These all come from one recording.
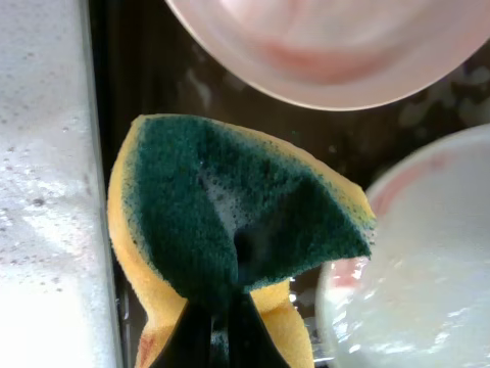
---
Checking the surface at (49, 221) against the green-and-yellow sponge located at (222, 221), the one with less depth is the green-and-yellow sponge located at (222, 221).
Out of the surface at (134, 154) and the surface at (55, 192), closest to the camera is the surface at (134, 154).
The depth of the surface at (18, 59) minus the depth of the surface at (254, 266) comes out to 2.5 cm.
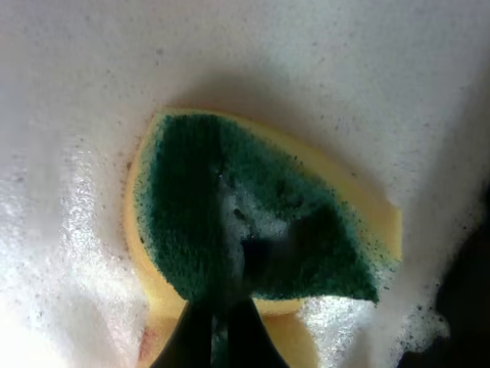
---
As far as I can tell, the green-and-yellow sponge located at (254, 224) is 9.2 cm from the camera.
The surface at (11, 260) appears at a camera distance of 9.7 cm.
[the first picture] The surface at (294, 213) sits 9.2 cm from the camera.
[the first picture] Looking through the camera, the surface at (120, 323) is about 15.4 cm away.
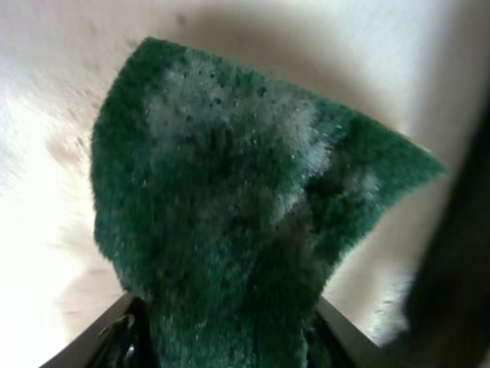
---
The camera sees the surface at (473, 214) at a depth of 11.0 cm.
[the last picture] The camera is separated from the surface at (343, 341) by 6.4 cm.
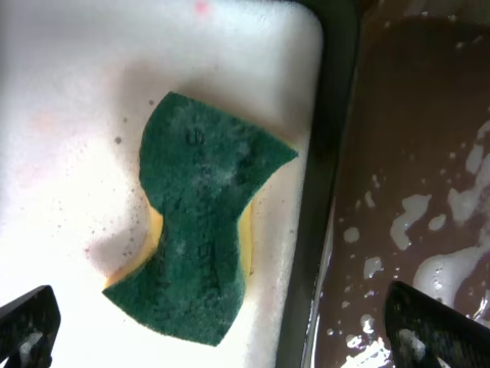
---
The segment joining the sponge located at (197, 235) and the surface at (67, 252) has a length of 7.8 cm.
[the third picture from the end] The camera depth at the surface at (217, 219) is 8.9 cm.
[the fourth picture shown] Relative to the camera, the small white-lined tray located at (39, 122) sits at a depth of 16.8 cm.
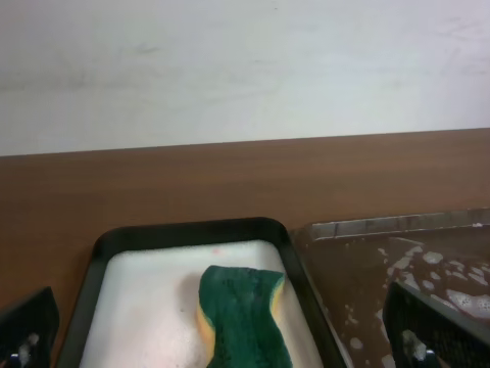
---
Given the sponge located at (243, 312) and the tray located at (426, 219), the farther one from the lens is the tray.
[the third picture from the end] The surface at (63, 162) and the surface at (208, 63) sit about 5.2 cm from each other.
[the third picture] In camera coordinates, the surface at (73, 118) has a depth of 9.1 cm.
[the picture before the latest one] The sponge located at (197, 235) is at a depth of 16.5 cm.
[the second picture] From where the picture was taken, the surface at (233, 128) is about 8.7 cm away.
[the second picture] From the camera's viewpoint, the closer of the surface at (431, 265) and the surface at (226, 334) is the surface at (226, 334).
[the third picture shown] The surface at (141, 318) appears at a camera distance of 8.3 cm.
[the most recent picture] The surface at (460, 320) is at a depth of 7.3 cm.
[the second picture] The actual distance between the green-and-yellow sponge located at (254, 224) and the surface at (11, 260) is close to 7.6 cm.
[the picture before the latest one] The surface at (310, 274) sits 19.5 cm from the camera.
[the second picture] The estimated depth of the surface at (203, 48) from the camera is 8.5 cm.
